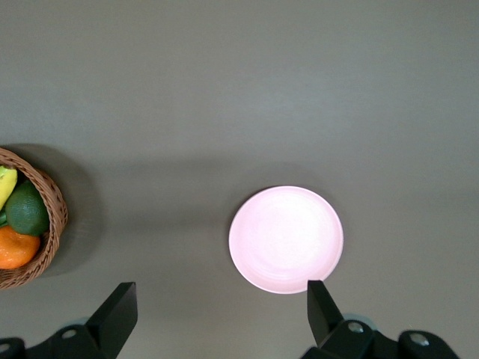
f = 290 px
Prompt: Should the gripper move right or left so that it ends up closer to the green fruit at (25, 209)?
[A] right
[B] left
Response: [B]

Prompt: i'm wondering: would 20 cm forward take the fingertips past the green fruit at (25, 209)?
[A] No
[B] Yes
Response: [A]

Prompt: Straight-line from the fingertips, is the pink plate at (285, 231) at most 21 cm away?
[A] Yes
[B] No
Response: [B]

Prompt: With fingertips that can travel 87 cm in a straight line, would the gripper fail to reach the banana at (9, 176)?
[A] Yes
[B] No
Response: [B]

